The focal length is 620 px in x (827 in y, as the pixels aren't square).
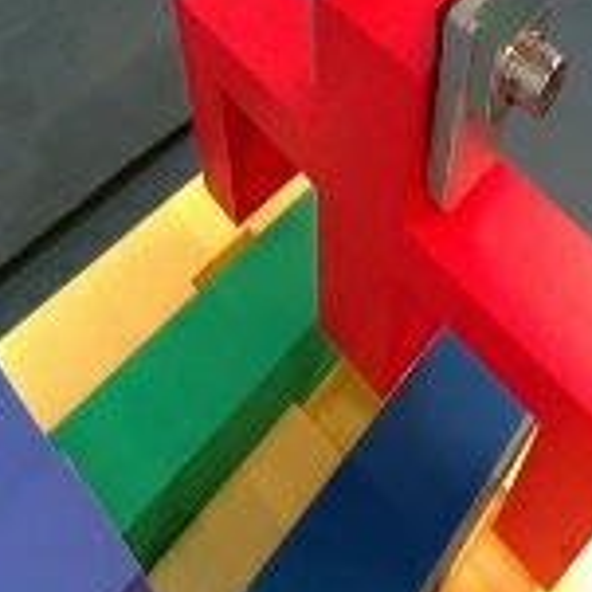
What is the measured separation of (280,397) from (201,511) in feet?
0.128

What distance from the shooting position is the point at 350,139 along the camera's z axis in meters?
0.141

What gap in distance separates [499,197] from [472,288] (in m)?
0.022

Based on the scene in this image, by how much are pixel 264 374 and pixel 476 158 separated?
0.339ft

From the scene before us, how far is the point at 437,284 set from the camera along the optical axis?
140 millimetres

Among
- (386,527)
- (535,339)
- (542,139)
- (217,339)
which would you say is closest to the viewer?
(535,339)

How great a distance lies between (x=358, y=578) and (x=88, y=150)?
25.3 centimetres

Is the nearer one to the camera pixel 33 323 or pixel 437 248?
pixel 437 248

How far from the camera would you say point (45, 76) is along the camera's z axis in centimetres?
34.2

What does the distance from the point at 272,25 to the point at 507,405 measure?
0.386ft

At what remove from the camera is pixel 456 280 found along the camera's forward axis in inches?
5.27

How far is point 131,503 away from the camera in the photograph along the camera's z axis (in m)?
0.191

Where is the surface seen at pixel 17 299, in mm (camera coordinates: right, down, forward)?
(-143, 1, 334)

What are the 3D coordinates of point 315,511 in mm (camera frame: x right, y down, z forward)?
(6, 48, 186)

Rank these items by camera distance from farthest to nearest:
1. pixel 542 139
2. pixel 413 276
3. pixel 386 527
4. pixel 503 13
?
pixel 542 139
pixel 386 527
pixel 413 276
pixel 503 13

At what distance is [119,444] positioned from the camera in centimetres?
20.0

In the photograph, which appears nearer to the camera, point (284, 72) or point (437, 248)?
point (437, 248)

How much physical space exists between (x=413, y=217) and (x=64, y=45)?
0.898ft

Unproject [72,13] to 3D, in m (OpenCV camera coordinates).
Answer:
(-0.124, -0.119, 0.348)

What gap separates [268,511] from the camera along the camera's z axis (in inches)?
8.53

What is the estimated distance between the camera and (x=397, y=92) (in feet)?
0.394

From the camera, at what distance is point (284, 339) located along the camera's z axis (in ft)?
0.709

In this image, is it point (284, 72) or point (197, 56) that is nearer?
point (284, 72)
